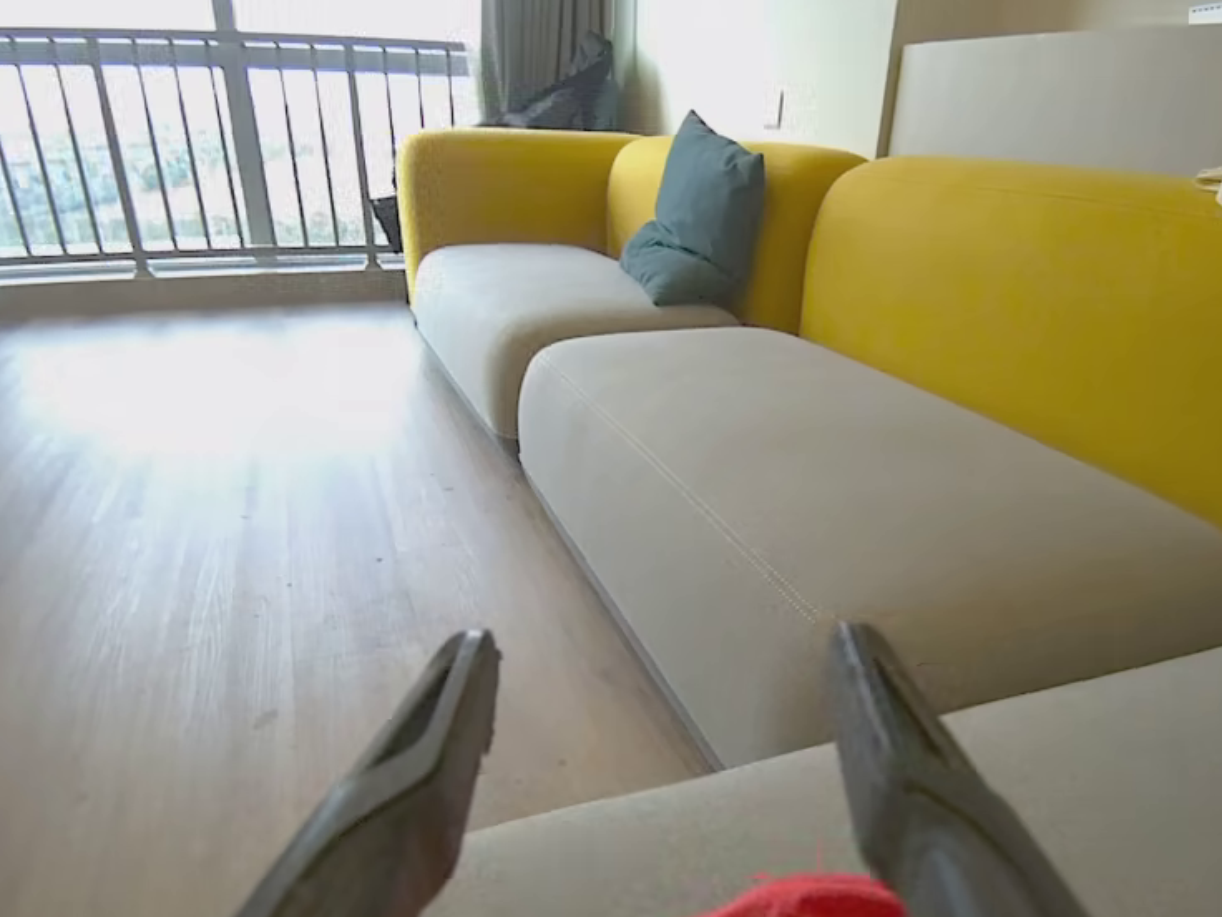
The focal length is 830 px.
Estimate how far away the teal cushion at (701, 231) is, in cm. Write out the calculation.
Real size ≈ 35.7 cm
Opposite edges: (666, 306), (743, 146)
Size in the image = √((743 − 666)² + (306 − 146)²) = 178 px
Distance from the camera = focal length × real size / size in the image = 830 × 35.7 / 178 = 166.5 cm
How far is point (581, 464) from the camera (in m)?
1.241
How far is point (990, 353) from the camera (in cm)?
120.5
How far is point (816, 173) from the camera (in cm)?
162.7
